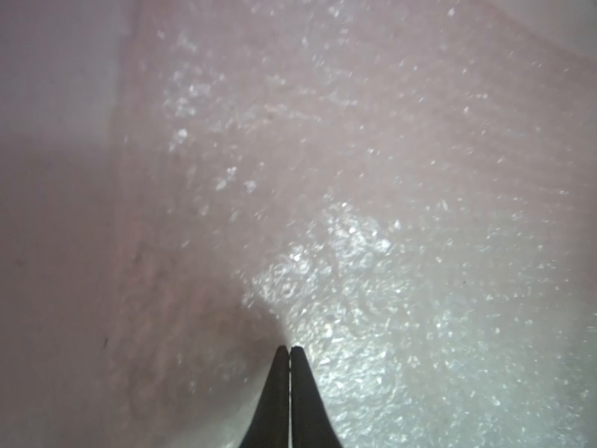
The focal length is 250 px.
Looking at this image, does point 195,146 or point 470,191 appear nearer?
point 195,146

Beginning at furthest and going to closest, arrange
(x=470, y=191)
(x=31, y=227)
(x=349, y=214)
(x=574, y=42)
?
(x=574, y=42) > (x=470, y=191) > (x=349, y=214) > (x=31, y=227)

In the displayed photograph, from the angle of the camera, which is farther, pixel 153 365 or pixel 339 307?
pixel 339 307

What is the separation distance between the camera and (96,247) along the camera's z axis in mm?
71

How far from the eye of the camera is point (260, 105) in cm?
8.6

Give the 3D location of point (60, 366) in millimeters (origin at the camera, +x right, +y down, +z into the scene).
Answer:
(-70, 39, 71)

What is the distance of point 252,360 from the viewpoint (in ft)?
0.318

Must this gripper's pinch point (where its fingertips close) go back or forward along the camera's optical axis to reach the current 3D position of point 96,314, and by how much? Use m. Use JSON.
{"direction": "back", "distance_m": 0.023}

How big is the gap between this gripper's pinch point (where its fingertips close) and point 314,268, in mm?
35

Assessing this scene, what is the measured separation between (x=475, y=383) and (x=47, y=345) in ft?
0.662

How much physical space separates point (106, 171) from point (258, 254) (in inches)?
2.08

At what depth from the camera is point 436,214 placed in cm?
12.6

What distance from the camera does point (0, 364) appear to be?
0.213 ft

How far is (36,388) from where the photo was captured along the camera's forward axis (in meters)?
0.069

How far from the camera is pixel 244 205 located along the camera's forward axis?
88 mm

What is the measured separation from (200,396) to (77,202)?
0.240 feet

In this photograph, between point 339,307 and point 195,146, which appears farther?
point 339,307

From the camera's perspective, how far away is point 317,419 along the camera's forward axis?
0.206ft

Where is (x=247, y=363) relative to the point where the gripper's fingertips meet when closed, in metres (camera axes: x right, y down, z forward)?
(-0.015, 0.001, 0.000)

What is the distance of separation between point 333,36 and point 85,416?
0.481 feet

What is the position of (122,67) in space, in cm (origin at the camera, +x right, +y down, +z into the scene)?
(-5.1, -4.2, 6.9)

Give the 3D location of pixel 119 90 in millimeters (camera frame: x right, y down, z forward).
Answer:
(-52, -36, 69)

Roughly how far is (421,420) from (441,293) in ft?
0.214

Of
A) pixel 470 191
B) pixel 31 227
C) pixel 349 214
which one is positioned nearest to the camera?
pixel 31 227

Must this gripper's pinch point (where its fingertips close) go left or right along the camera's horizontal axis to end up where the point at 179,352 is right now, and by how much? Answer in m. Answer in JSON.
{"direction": "left", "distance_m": 0.037}

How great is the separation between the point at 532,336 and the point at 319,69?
206 millimetres

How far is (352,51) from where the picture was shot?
98 mm
